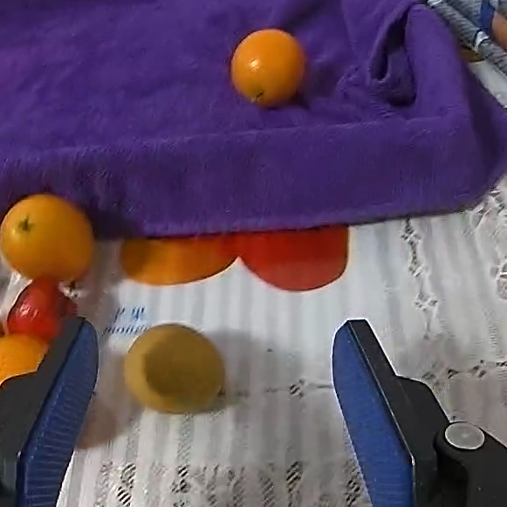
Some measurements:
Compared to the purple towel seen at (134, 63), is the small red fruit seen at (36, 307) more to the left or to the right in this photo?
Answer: left
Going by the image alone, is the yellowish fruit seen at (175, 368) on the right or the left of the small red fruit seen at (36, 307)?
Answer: right
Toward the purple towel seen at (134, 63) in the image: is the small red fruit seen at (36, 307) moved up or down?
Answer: up
